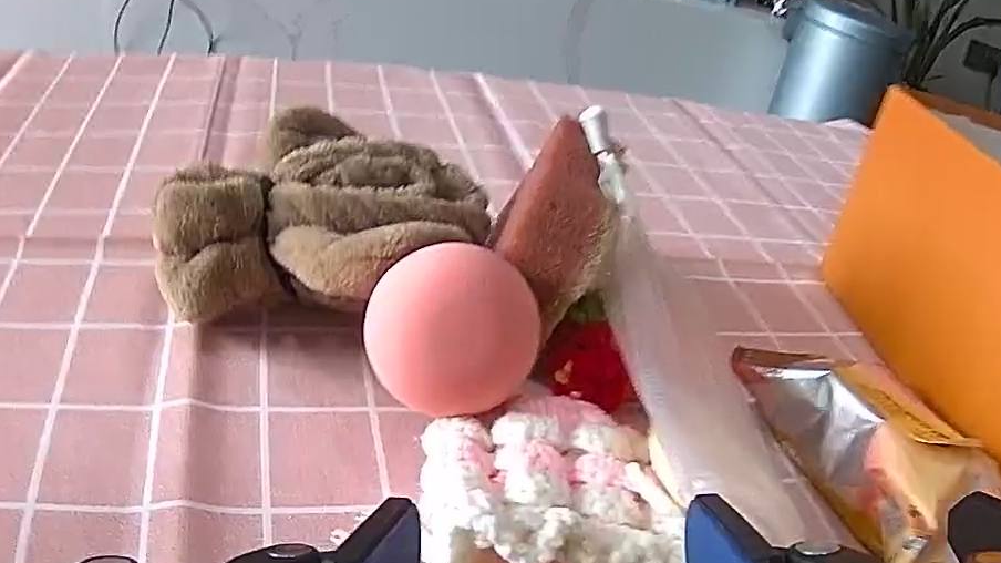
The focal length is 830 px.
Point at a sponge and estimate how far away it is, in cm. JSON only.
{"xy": [557, 225], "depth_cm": 27.1}
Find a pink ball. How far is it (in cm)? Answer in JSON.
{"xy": [452, 320], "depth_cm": 23.7}
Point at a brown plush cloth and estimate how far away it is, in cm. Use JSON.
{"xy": [341, 205], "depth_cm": 28.3}
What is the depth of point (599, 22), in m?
1.57
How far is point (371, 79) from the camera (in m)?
0.55
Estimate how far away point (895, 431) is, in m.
0.27
